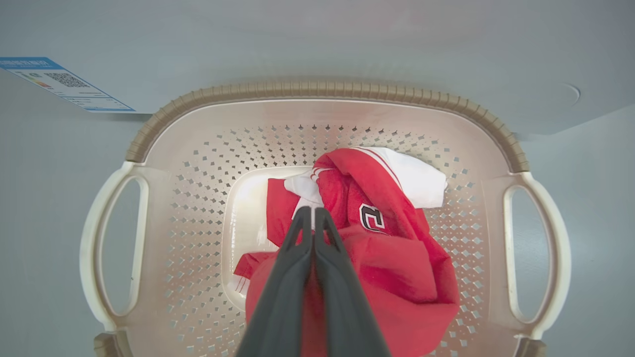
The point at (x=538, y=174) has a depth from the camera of 37.2 centimetres.
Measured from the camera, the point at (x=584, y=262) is 37.8 centimetres away.
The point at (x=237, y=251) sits 27.0 centimetres from the camera.
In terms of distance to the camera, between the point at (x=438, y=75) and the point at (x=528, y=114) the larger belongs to the point at (x=528, y=114).
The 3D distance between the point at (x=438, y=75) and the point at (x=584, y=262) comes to 43.1 centimetres.
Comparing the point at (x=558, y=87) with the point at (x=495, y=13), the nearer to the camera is the point at (x=495, y=13).
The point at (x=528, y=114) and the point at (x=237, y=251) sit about 36.4 centimetres from each other.
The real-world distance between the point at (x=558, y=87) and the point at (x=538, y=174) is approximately 22.0 centimetres.
